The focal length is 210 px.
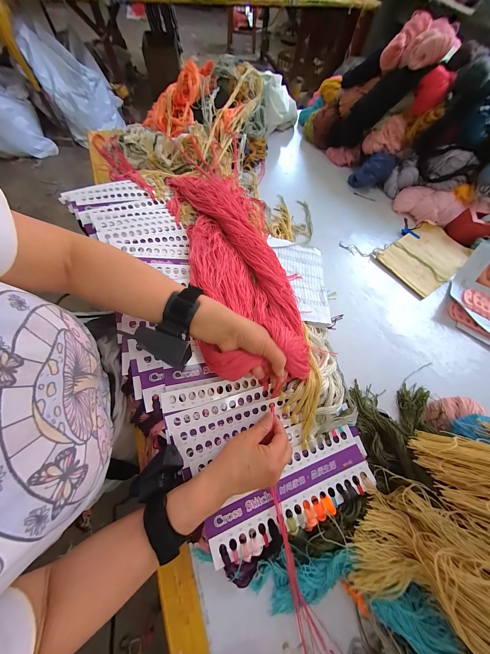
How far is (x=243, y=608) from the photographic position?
0.891 feet

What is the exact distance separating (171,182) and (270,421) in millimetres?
568

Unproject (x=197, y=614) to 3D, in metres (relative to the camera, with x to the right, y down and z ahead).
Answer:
(-0.060, 0.360, 0.266)

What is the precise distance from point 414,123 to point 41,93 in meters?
2.456

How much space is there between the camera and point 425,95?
0.526 m

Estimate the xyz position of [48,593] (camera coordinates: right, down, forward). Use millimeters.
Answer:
(-193, 261, 208)

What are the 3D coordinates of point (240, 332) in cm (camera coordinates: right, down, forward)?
(-0.6, 0.7, 27.1)

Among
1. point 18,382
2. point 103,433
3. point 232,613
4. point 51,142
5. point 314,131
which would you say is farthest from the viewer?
point 51,142

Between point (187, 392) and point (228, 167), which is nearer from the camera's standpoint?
point (187, 392)

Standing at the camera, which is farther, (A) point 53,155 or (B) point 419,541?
(A) point 53,155

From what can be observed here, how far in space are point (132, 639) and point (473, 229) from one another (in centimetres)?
158.9

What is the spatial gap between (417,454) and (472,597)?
0.420ft

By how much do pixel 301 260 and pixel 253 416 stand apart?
35.0 cm

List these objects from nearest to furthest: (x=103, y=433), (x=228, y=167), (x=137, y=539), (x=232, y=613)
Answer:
(x=103, y=433)
(x=137, y=539)
(x=232, y=613)
(x=228, y=167)

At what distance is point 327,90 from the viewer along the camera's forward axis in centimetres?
70.7

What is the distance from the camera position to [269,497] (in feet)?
0.971

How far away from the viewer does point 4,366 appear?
13.9 cm

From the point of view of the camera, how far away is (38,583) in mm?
217

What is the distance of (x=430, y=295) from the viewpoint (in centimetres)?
49.4

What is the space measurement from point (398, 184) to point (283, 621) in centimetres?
94.2

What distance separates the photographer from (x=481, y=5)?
1.270 metres

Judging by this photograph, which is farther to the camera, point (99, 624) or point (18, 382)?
point (99, 624)

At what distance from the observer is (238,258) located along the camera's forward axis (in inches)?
16.06
